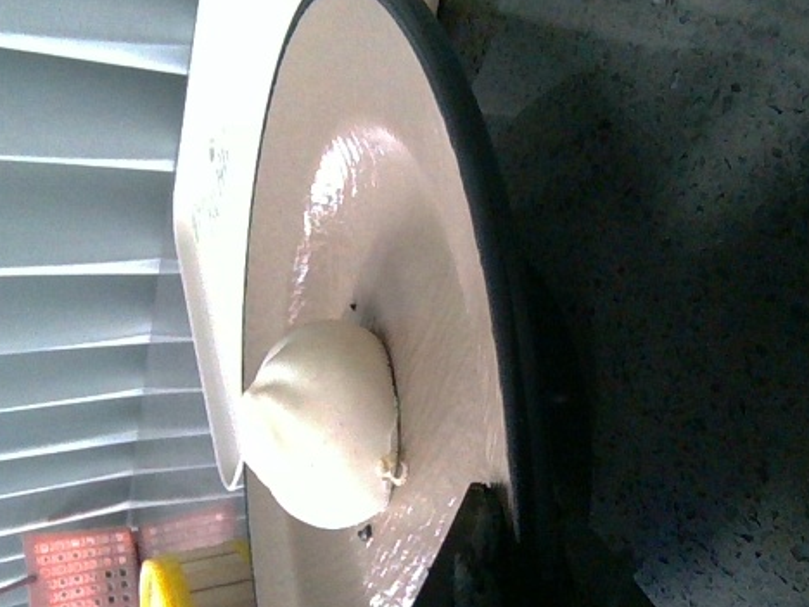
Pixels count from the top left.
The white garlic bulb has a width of 42 millimeters.
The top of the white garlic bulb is 59 millimeters above the counter.
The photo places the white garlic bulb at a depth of 174 millimeters.
